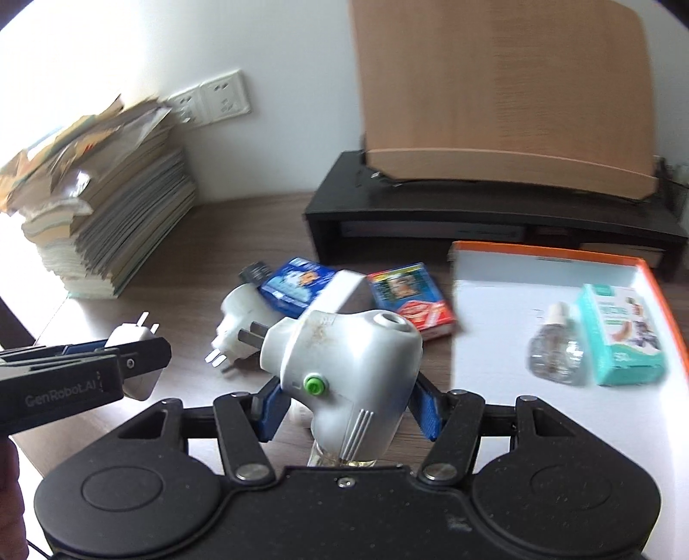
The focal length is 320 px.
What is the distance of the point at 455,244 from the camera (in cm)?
30.3

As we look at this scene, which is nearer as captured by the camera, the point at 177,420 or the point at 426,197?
the point at 177,420

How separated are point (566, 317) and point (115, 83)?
0.866m

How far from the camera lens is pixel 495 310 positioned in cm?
29.2

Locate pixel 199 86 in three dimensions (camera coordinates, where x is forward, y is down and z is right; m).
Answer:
(0.429, -0.380, -0.260)

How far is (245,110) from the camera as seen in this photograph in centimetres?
45.9

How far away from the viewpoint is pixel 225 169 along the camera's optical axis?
55.5 cm

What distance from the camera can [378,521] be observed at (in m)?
0.044

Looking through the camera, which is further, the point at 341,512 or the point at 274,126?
the point at 274,126

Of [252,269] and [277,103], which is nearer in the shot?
[252,269]

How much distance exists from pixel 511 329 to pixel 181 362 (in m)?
0.342

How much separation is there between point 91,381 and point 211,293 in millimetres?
312

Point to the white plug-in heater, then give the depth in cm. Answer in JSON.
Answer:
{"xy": [349, 371], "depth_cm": 10.7}

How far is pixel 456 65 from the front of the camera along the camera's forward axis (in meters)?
0.265

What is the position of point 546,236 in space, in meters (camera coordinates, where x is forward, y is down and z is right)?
(0.355, -0.086, 0.262)

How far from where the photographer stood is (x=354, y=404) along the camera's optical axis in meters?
0.106

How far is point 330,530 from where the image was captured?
0.043 meters
